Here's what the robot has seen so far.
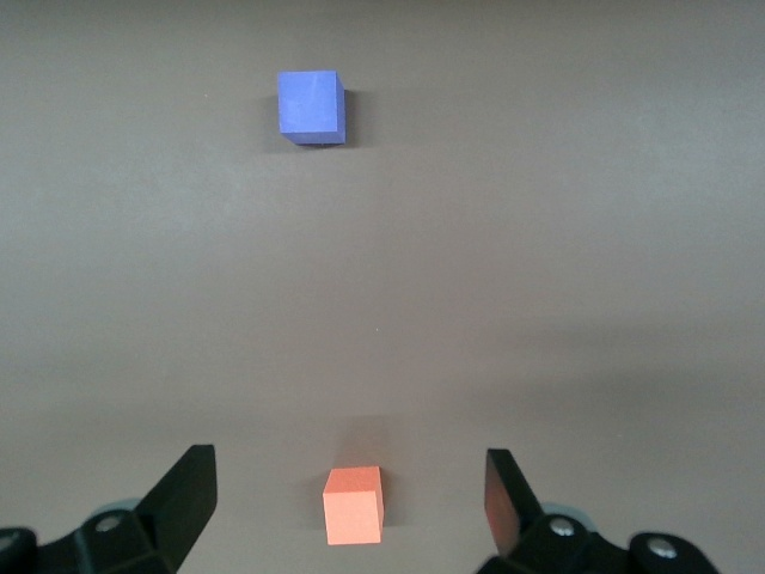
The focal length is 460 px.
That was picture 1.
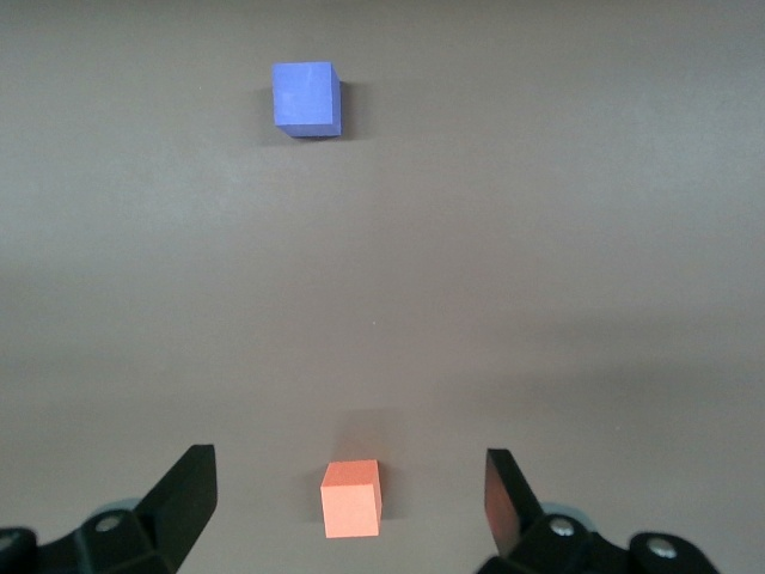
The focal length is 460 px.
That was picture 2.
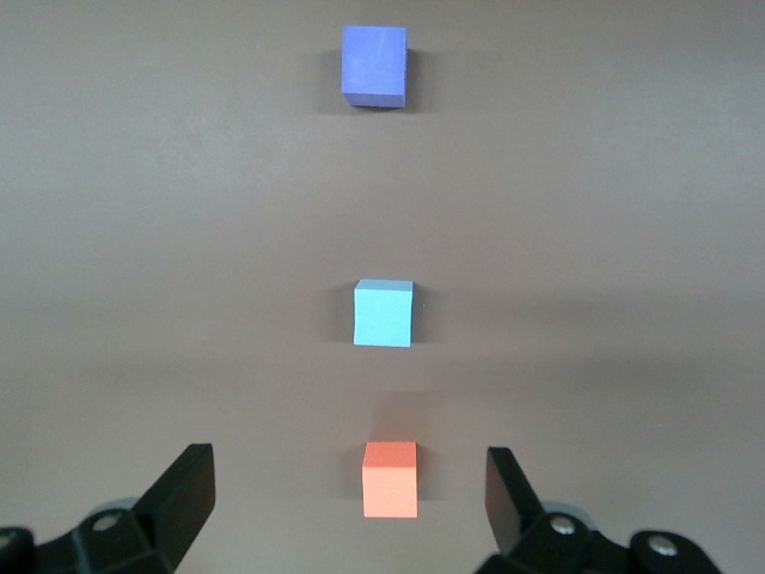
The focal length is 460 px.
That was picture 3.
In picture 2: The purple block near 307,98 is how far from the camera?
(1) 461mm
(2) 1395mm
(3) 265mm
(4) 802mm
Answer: (1)
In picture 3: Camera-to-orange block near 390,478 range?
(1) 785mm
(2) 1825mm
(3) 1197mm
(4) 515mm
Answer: (4)
